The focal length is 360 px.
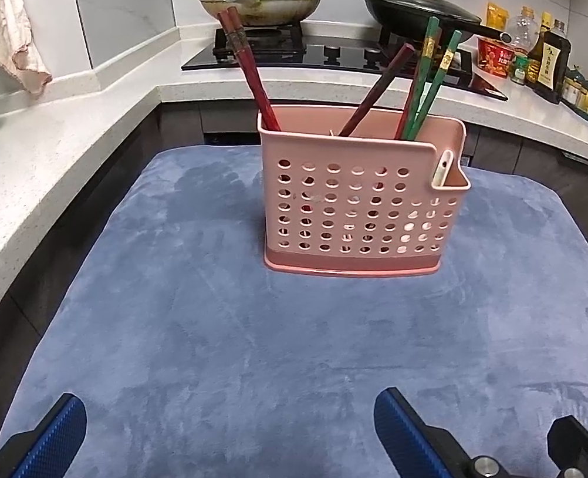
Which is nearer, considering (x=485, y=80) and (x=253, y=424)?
(x=253, y=424)

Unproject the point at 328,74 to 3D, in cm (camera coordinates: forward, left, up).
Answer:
(68.1, -8.2, 33.3)

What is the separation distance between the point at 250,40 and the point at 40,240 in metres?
0.74

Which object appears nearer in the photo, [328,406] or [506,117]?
[328,406]

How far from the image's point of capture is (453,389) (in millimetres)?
262

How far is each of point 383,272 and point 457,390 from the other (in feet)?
0.44

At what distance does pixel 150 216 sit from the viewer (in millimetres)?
407

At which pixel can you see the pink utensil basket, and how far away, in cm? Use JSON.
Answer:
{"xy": [364, 201], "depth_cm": 29.2}

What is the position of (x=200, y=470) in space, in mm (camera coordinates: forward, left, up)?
(206, 60, -160)

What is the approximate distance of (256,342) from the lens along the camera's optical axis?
0.29 metres

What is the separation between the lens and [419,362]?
28.1 cm

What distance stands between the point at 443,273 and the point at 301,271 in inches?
5.96

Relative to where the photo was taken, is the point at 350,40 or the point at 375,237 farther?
the point at 350,40

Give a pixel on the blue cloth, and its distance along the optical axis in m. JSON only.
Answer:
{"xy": [285, 365], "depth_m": 0.275}

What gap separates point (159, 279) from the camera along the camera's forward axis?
1.100 ft

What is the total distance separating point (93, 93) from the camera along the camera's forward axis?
64.0 cm

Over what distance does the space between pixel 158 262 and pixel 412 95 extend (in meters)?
0.29

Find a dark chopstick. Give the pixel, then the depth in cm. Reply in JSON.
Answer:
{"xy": [379, 92], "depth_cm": 23.6}

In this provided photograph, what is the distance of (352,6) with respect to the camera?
100.4cm

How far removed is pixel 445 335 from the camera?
0.30 metres
